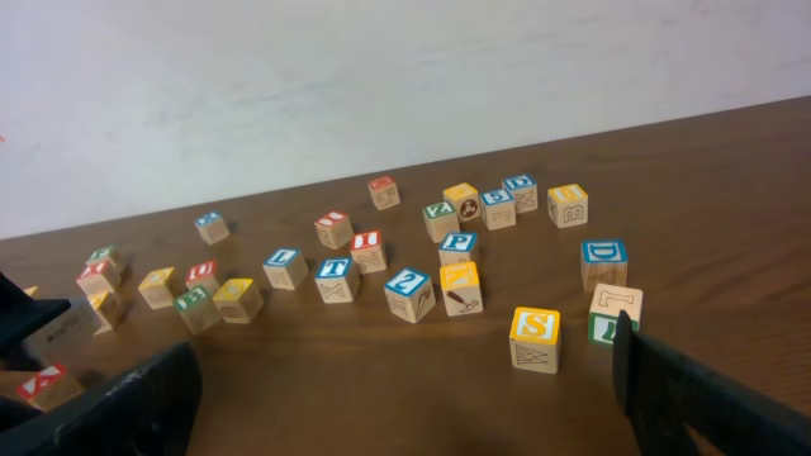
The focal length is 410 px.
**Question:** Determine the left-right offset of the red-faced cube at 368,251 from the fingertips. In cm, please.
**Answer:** left by 3.4 cm

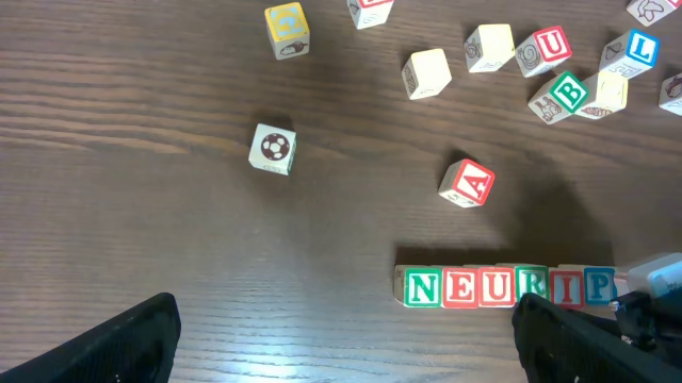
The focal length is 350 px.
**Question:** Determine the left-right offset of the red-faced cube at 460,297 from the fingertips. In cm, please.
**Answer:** right by 9.1 cm

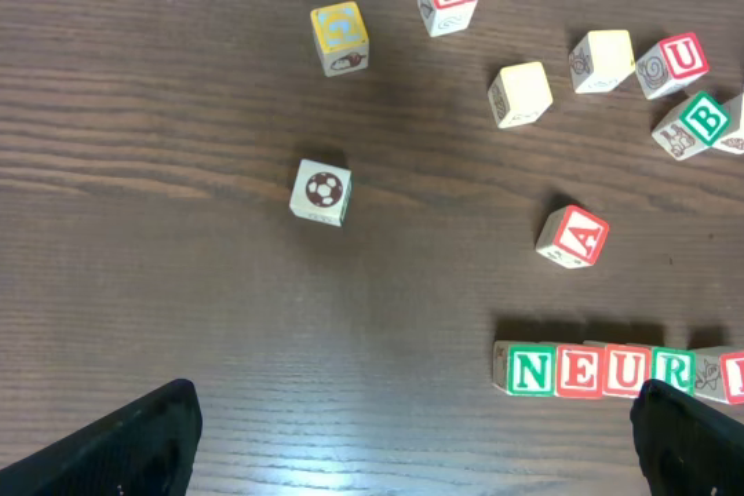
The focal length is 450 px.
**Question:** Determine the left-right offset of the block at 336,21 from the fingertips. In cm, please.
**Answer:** left by 4.7 cm

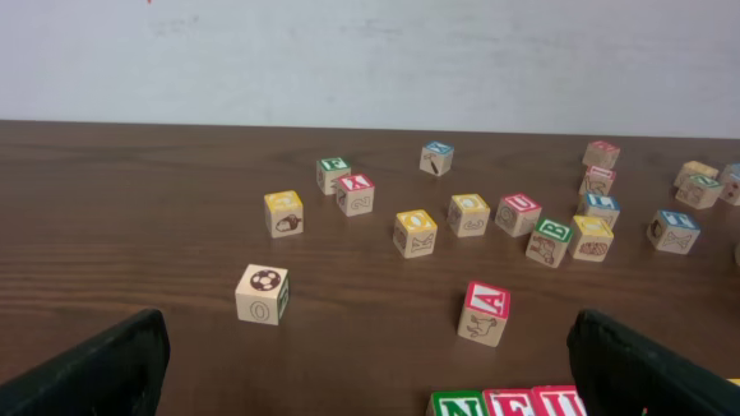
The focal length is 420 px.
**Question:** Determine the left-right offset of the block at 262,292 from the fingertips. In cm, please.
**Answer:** left by 7.1 cm

